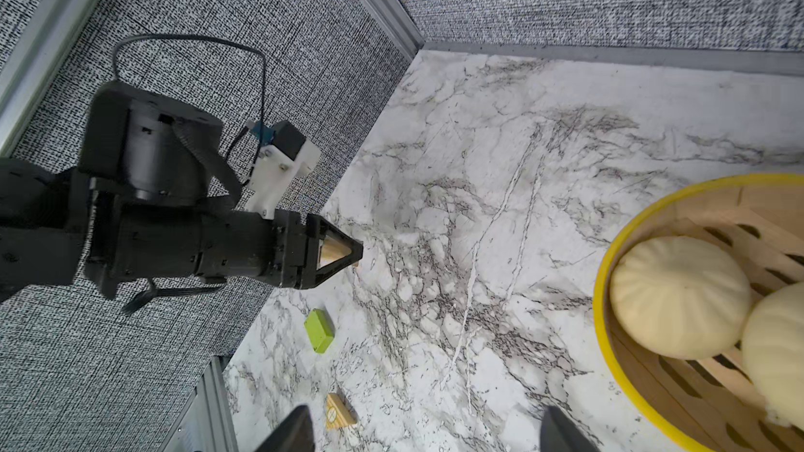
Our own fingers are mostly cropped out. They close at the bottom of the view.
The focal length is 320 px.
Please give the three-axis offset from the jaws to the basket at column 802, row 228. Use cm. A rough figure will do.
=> 24 cm right; 0 cm up; 12 cm forward
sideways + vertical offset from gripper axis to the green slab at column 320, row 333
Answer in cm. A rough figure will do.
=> 15 cm left; 24 cm down
